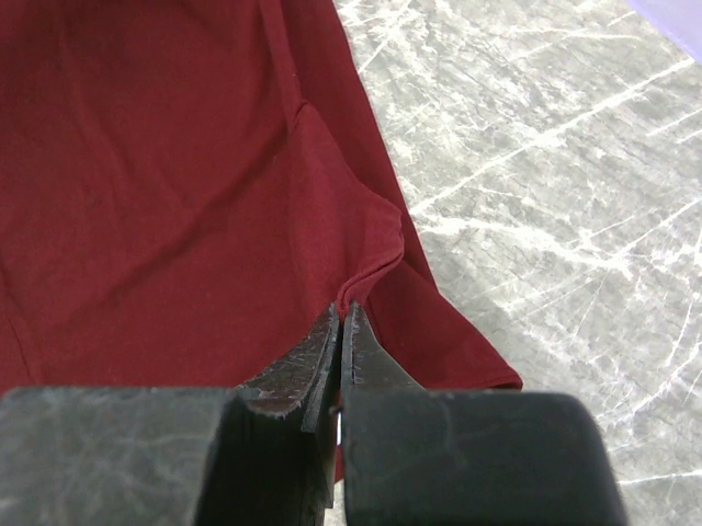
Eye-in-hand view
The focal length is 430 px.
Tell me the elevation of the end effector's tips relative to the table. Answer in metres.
0.195 m.
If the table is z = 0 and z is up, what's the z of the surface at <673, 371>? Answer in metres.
0.000 m.
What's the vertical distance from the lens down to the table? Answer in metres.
0.345 m.
